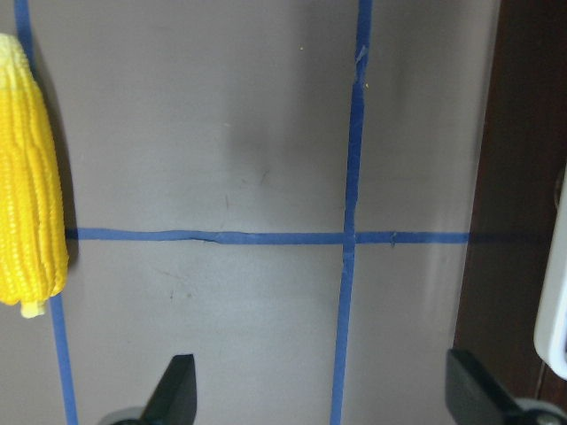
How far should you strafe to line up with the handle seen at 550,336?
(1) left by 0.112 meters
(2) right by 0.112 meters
(2)
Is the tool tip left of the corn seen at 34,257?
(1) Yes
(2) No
(2)
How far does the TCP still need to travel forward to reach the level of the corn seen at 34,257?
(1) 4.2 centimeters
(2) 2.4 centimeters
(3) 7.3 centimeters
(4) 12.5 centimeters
(4)
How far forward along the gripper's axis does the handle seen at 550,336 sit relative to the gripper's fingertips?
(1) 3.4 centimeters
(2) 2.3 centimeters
(1)
